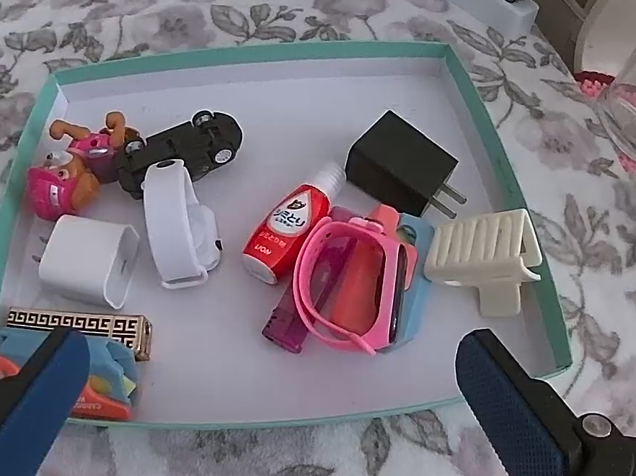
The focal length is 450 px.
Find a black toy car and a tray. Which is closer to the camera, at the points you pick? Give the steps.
Black toy car: pixel (207, 142), depth ~ 24.8 cm
Tray: pixel (303, 104), depth ~ 29.4 cm
Depths: 24.8 < 29.4
Closer to the camera: black toy car
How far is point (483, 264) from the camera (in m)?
0.177
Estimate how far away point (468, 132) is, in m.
0.270
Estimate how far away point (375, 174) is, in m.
0.235
